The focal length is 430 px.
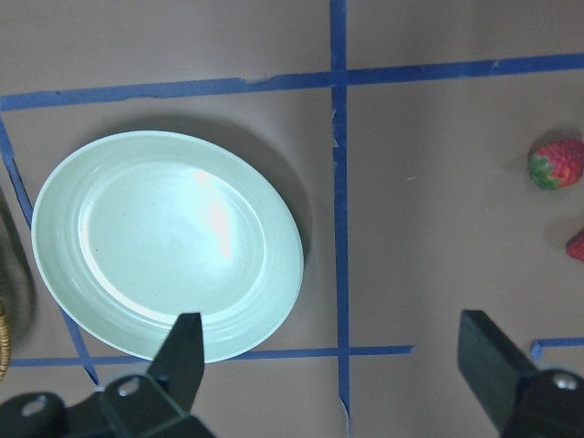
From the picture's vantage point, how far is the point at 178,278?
0.34m

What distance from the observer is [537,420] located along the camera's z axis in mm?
81

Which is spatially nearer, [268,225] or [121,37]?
[121,37]

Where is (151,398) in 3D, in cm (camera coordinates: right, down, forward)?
(-3.3, 4.0, 9.4)

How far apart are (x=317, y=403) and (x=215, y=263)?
0.18 metres

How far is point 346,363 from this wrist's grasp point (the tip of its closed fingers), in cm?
24.7

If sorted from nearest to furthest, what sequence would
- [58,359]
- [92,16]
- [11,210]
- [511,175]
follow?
[92,16]
[511,175]
[11,210]
[58,359]

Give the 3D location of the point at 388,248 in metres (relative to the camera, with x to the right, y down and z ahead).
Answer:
(0.069, 0.024, 0.331)

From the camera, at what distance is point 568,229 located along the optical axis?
12.63 inches

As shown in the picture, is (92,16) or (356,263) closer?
(92,16)

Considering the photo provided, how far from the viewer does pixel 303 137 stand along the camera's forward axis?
29.2 cm

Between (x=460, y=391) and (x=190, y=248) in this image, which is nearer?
(x=190, y=248)

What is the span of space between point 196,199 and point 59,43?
0.428 feet

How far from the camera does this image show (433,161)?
0.978ft

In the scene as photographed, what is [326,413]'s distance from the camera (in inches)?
16.44

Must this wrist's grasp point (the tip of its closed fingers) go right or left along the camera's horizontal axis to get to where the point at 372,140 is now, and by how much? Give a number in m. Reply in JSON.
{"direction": "right", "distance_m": 0.039}

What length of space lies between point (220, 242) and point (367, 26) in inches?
7.14

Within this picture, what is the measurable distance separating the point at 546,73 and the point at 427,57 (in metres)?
0.08

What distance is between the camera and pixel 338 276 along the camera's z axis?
0.34m

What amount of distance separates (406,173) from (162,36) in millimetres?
184

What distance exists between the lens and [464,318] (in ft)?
0.46

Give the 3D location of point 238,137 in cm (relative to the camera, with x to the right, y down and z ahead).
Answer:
(-4.1, -5.6, 29.3)

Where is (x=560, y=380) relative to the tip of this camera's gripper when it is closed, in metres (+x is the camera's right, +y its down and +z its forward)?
(0.050, -0.001, -0.060)

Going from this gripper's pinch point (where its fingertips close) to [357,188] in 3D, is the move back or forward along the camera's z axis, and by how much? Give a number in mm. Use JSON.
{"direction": "forward", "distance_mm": 149}

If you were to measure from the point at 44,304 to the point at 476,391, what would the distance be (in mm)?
359

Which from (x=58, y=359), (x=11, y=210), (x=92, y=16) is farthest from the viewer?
(x=58, y=359)

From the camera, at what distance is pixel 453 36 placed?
0.859 ft
